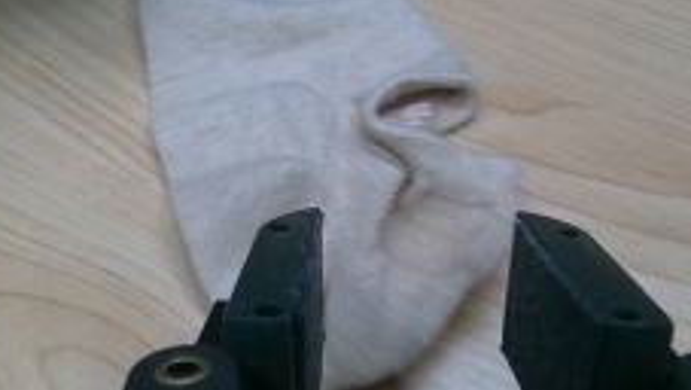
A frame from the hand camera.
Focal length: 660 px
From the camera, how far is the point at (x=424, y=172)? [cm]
14.2 cm
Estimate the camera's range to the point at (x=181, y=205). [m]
0.151 m
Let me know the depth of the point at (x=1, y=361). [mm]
132 mm
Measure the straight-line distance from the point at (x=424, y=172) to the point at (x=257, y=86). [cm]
5.7 cm
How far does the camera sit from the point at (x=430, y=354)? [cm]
12.2 cm
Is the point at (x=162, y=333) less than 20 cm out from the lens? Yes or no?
Yes
